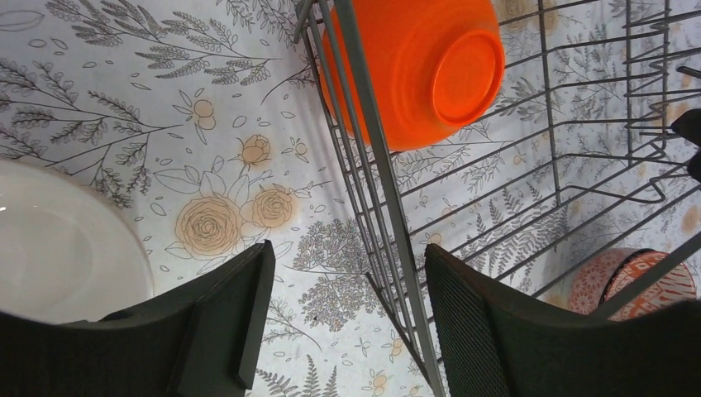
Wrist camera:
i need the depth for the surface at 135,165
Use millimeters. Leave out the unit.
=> 199
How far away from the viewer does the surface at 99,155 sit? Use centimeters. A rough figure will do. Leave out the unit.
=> 19
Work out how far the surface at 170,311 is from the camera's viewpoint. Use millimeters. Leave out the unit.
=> 75
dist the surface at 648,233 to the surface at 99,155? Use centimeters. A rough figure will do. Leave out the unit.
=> 58
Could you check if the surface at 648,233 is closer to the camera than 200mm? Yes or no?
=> no
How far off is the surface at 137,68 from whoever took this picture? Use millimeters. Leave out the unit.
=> 191
